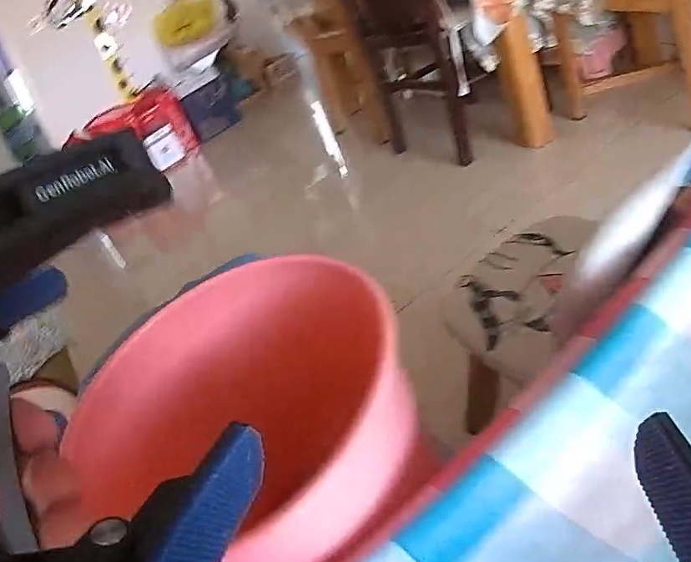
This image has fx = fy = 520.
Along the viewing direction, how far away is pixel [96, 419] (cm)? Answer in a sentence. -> From the viewpoint of this photo, pixel [96, 419] is 30.4 cm away.
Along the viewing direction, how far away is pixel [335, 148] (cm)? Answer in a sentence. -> From the viewpoint of this photo, pixel [335, 148] is 198.5 cm away.
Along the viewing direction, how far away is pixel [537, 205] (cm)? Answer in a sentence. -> From the viewpoint of this photo, pixel [537, 205] is 116.1 cm away.
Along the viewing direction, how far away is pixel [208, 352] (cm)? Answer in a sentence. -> From the viewpoint of this photo, pixel [208, 352] is 36.3 cm away.
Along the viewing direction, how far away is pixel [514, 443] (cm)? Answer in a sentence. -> From the viewpoint of this photo, pixel [514, 443] is 21.4 cm away.
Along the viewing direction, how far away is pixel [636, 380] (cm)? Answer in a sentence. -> From the viewpoint of this photo, pixel [636, 380] is 21.4 cm away.
